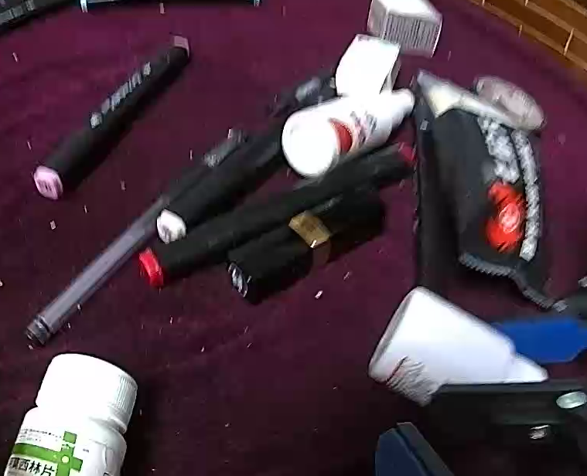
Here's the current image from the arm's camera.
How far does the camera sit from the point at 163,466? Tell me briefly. Estimated at 0.133 m.
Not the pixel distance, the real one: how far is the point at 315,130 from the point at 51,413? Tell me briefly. Roughly 0.155 m in a straight line.
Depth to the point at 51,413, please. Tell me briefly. Maybe 0.111 m.
